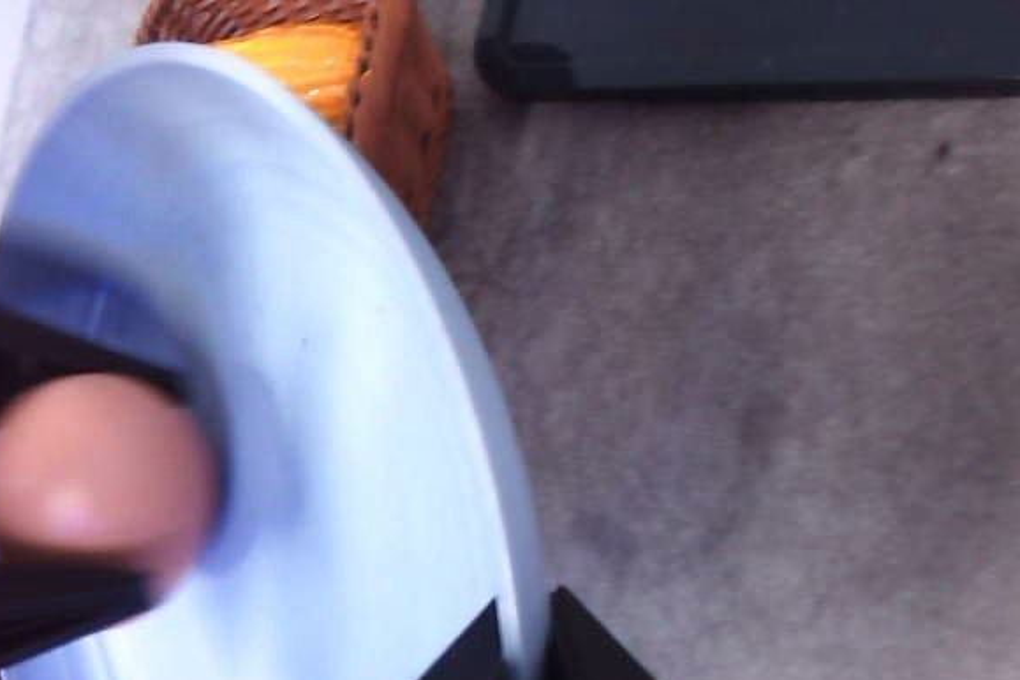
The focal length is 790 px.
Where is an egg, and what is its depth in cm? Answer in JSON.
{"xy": [96, 465], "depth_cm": 15.9}
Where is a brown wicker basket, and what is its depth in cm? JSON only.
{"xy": [400, 96], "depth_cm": 28.4}
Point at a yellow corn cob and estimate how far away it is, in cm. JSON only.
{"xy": [314, 57], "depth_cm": 30.8}
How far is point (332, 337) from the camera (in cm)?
15.0
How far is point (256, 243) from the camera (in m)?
0.156
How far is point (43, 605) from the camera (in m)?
0.149
